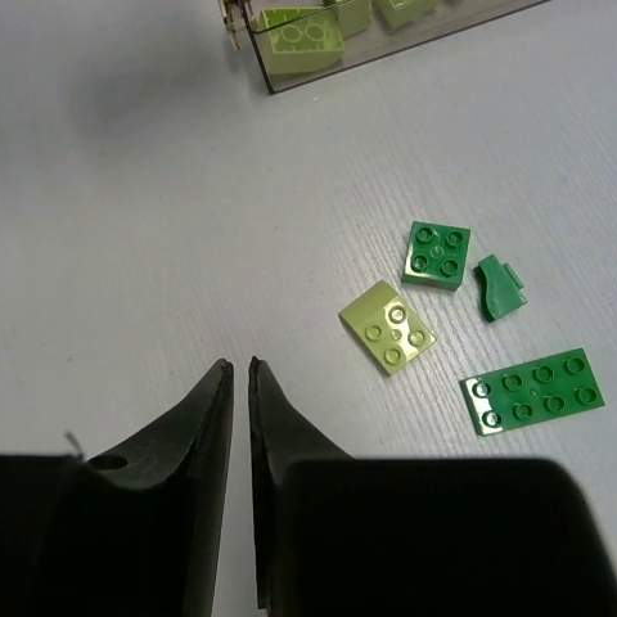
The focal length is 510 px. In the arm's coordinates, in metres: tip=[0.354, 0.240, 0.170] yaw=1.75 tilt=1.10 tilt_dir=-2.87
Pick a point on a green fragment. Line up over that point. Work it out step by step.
Green fragment: at (554, 386)
Going straight down, the gripper lands at: (299, 396)
Offset right in the picture ≈ 0.137 m
Offset up in the picture ≈ 0.004 m
Picture right, in the arm's axes = (cos(yaw), sin(yaw)) = (cos(1.75), sin(1.75)) = (-0.178, 0.984)
Picture up, in the arm's axes = (-sin(yaw), cos(yaw)) = (-0.984, -0.178)
Move = offset right × picture right + offset up × picture up = 0.137 × (-0.178, 0.984) + 0.004 × (-0.984, -0.178) = (-0.028, 0.134) m
Target = tip + move = (0.354, 0.240) + (-0.028, 0.134) = (0.326, 0.374) m
Distance to move = √((-0.028)² + 0.134²) = 0.137 m
Lined up already (within 0.02 m)? 0.137 ≥ 0.02, so no
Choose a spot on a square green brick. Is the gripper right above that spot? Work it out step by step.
Square green brick: at (381, 318)
Going straight down, the gripper lands at: (299, 396)
Offset right in the picture ≈ 0.048 m
Offset up in the picture ≈ 0.041 m
Picture right, in the arm's axes = (cos(yaw), sin(yaw)) = (cos(1.75), sin(1.75)) = (-0.178, 0.984)
Picture up, in the arm's axes = (-sin(yaw), cos(yaw)) = (-0.984, -0.178)
Move = offset right × picture right + offset up × picture up = 0.048 × (-0.178, 0.984) + 0.041 × (-0.984, -0.178) = (-0.049, 0.040) m
Target = tip + move = (0.354, 0.240) + (-0.049, 0.040) = (0.305, 0.280) m
Distance to move = √((-0.049)² + 0.040²) = 0.063 m
Lined up (within 0.02 m)? 0.063 ≥ 0.02, so no
